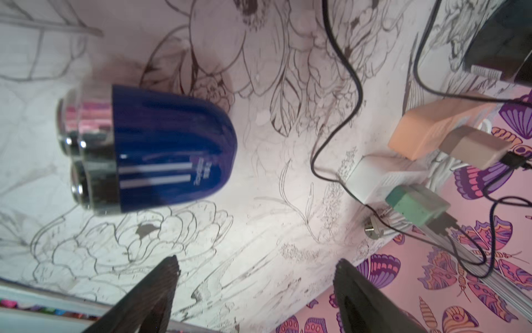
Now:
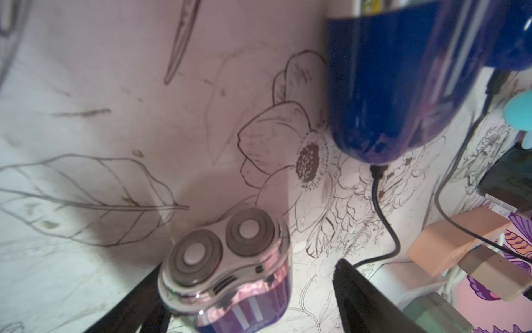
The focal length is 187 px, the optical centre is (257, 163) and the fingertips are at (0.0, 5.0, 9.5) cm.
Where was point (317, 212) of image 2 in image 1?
[273, 69]
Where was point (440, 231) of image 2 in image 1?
[420, 112]
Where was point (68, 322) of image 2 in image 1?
[20, 184]
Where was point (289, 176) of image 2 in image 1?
[223, 1]
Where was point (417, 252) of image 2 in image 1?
[397, 139]
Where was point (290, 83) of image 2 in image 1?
out of view
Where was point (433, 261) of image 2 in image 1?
[412, 143]
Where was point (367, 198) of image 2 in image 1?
[331, 55]
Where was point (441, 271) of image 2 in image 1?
[422, 154]
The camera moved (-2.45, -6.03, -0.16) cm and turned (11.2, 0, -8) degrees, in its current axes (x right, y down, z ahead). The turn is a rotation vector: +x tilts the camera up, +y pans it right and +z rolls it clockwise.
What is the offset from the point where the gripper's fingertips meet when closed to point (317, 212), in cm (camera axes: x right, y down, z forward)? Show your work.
Same point in image 1: (273, 69)
Lens distortion: small
Without the rotation = (273, 69) rotated by (-11.2, 0, 8) degrees = (281, 114)
Disparity in y = 114 - 212 = -98 px
Pixels from centre = 114 - 163 = -49 px
Depth = (focal length * move down - pixels from centre * move ahead) / disparity = (187 * (-6.03) - (-49) * (-0.16)) / (-98) = (-1127.61 - 7.84) / (-98) = -1135.45 / (-98) = 11.6 cm
Right of the camera: about 3.8 cm
Down from the camera: about 2.9 cm
Offset = (right, down, depth) - fingertips = (3.8, 2.9, 11.6) - (0.0, 5.0, 9.5) = (3.8, -2.1, 2.1) cm
Is that point where the fingertips would close? no
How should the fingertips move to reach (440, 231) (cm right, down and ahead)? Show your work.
Same point in image 1: (420, 112)
Lens distortion: small, but non-square pixels can throw off triangulation
Depth: about 21.3 cm
Right of the camera: about 21.0 cm
Down from the camera: about 7.3 cm
Offset = (right, down, depth) - fingertips = (21.0, 7.3, 21.3) - (0.0, 5.0, 9.5) = (21.0, 2.3, 11.8) cm
Is that point where the fingertips would close? no
